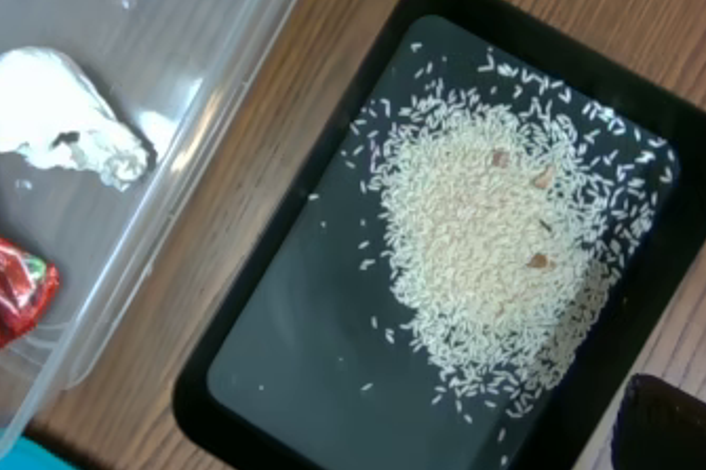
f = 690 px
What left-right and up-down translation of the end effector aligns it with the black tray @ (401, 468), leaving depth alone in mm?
Right by 62 mm / down by 237 mm.
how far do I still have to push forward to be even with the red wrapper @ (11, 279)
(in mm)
239 mm.
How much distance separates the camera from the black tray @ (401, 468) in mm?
373 mm.
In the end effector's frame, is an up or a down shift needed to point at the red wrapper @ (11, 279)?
Down.
